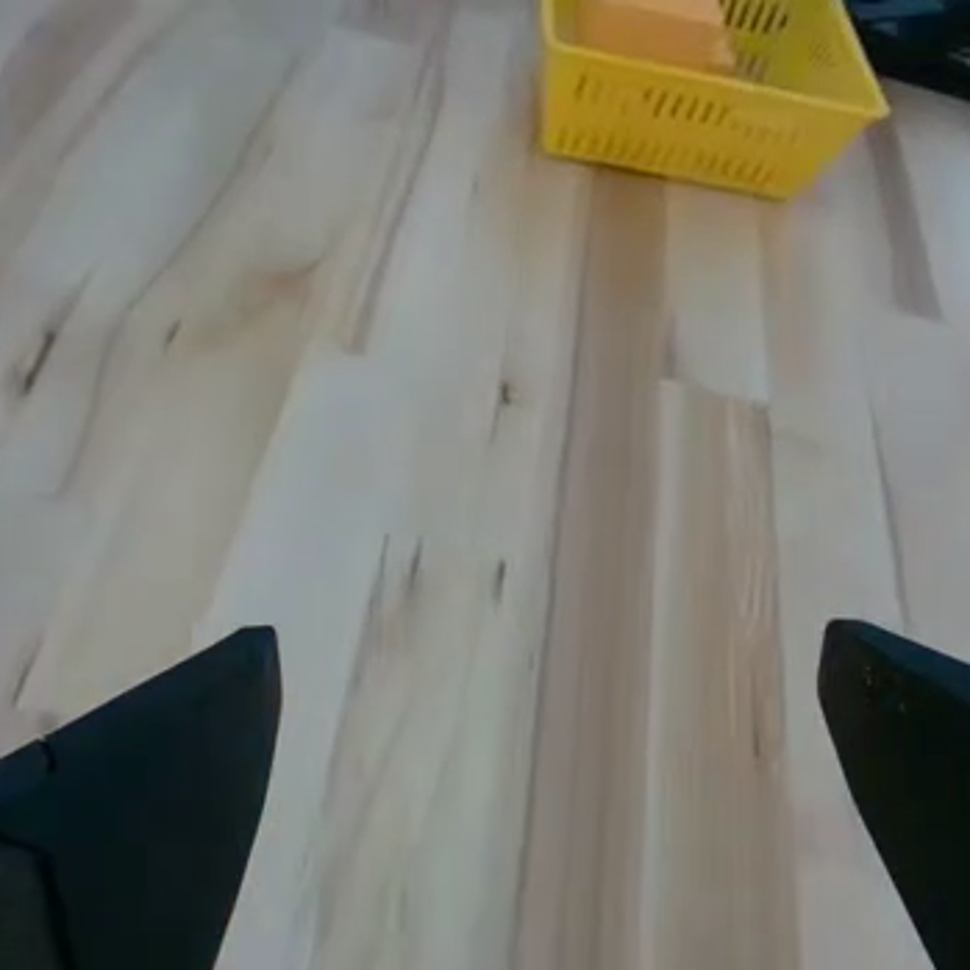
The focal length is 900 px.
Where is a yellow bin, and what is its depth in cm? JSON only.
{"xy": [746, 129], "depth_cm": 39.2}
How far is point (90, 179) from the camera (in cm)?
34.5
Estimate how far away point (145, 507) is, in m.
0.27
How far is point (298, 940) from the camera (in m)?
0.21
